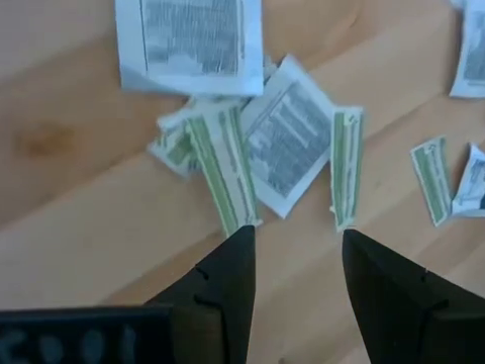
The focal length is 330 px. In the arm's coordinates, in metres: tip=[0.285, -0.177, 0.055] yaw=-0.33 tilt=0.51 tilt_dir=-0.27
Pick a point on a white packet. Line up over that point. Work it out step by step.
White packet: pixel (286, 137)
Where the gripper would land: (246, 198)
Offset right in the image ≈ 0.021 m
Offset up in the image ≈ 0.026 m
Image right, in the arm's axes = (cos(yaw), sin(yaw)) = (cos(-0.33), sin(-0.33)) = (0.946, -0.324)
Image up, in the arm's axes = (-sin(yaw), cos(yaw)) = (0.324, 0.946)
Move = offset right × image right + offset up × image up = 0.021 × (0.946, -0.324) + 0.026 × (0.324, 0.946) = (0.028, 0.018) m
Goal = tip + move = (0.285, -0.177) + (0.028, 0.018) = (0.313, -0.159) m
Distance to move = √(0.028² + 0.018²) = 0.033 m
Lined up before the move (within 0.02 m)? 0.033 ≥ 0.02, so no
